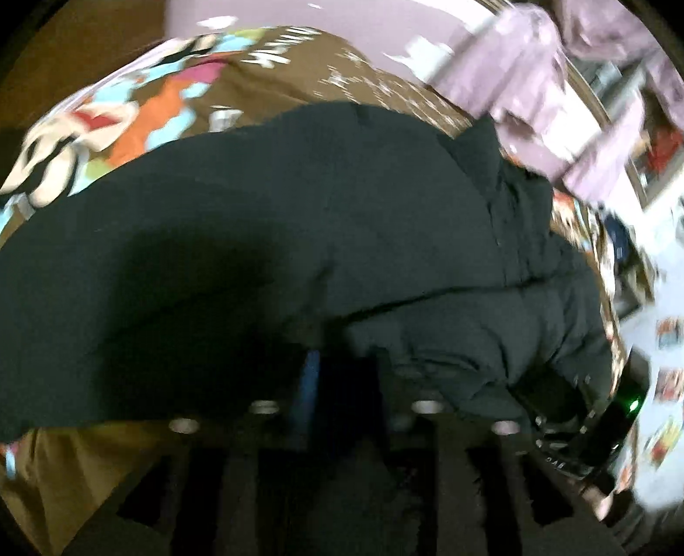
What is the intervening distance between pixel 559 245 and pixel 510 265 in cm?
18.6

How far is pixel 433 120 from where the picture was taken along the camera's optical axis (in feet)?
1.849

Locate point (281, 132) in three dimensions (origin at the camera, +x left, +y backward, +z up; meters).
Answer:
(0.050, -0.195, 0.122)

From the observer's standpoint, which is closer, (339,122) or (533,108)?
(339,122)

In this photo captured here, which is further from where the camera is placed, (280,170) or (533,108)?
(533,108)

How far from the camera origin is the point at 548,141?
768mm

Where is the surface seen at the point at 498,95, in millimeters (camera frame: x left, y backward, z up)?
(-504, -604, 600)

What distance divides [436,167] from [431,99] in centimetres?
58.1

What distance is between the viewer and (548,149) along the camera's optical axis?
0.800 m

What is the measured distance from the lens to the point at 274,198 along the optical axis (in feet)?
0.540

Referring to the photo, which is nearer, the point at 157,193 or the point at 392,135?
the point at 157,193

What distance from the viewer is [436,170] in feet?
0.790

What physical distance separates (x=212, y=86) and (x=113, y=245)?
0.374 meters

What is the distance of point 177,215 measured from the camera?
13.9 centimetres

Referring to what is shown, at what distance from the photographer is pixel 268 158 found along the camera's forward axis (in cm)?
17.8

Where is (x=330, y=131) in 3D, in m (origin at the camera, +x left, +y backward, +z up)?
(0.010, -0.209, 0.128)

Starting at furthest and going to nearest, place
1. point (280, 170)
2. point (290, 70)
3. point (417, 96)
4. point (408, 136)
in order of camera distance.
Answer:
1. point (417, 96)
2. point (290, 70)
3. point (408, 136)
4. point (280, 170)

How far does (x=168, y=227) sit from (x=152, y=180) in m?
0.051

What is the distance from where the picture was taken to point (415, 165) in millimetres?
228

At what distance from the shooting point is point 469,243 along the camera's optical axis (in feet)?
0.746

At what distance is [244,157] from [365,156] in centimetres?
9.9

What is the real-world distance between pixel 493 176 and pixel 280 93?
0.329m

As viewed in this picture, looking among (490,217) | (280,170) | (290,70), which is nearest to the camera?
(280,170)
